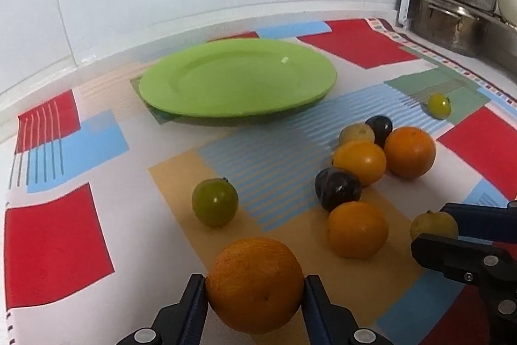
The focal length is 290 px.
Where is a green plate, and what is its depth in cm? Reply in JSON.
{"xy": [227, 78], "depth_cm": 30.5}
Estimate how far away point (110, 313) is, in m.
0.139
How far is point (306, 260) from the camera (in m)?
0.160
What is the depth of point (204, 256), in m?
0.164
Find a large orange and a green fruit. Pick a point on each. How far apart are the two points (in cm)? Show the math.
Large orange: pixel (409, 148), depth ≈ 18.0 cm
Green fruit: pixel (214, 201), depth ≈ 16.4 cm
Gap across the image ≈ 13.8 cm
Depth gap = 18.0 − 16.4 = 1.6 cm
Distance = √(gap across the image² + depth gap²) = √(13.8² + 1.6²) = 13.9 cm
